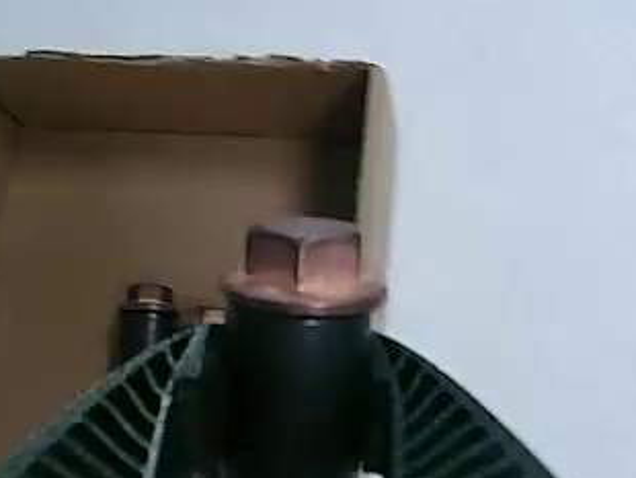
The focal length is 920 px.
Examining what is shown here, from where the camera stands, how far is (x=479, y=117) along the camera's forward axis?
0.326m

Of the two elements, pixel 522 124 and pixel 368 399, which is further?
pixel 522 124

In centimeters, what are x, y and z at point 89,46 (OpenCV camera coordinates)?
(-8.9, -7.5, 36.1)

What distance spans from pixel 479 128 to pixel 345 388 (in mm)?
212

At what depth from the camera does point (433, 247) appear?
31.3 centimetres

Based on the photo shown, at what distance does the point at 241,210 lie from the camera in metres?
0.326

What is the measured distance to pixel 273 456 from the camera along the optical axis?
0.421 ft

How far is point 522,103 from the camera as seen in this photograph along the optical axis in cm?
32.6

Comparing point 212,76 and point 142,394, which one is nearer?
point 142,394

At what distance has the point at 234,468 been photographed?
0.433ft

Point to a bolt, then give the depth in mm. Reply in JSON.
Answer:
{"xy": [304, 265], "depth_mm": 124}

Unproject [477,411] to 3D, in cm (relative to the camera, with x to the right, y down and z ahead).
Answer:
(2.0, 2.1, 11.4)

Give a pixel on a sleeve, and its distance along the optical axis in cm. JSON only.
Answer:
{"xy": [294, 429], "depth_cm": 12.7}

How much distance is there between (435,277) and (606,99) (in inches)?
3.44

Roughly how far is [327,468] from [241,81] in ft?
0.616

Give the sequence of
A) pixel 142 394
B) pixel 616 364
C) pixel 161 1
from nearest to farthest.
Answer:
pixel 142 394 → pixel 616 364 → pixel 161 1

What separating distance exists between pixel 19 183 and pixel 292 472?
0.810 feet

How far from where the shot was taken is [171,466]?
0.374 ft

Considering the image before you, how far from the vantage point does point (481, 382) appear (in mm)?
295
